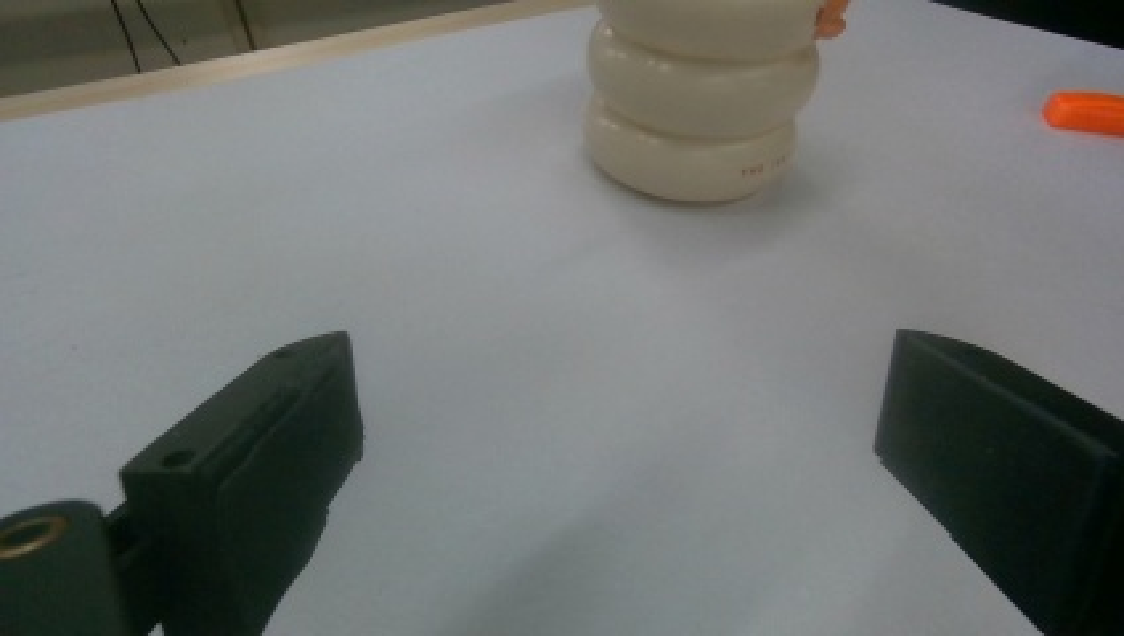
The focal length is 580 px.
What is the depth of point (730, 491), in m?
0.165
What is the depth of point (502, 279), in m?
0.225
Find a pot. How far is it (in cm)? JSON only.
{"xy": [703, 107], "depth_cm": 22.8}
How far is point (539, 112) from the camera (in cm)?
32.7
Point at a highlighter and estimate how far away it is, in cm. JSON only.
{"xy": [1085, 112], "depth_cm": 33.2}
